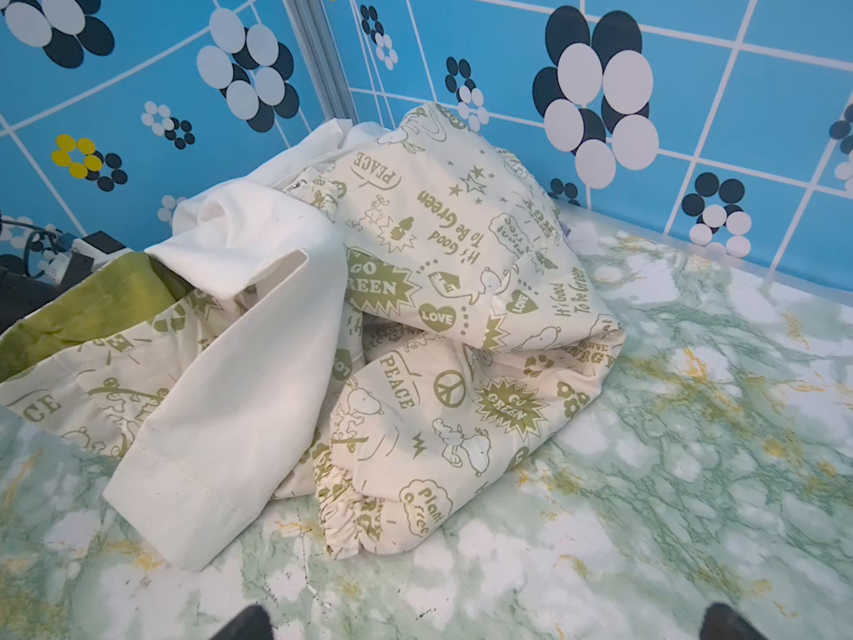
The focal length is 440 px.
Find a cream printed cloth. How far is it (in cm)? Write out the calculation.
Position in the image: (464, 349)
Opposite edges: (116, 508), (545, 194)
Size in the image = sqrt((545 - 116)**2 + (508 - 194)**2) = 532 px
Actual size ~ 42.8 cm
Depth = focal length * actual size / size in the image = 440 * 42.8 / 532 = 35.4 cm
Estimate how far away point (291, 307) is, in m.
0.295
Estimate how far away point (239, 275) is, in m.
0.286
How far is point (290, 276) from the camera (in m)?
0.266
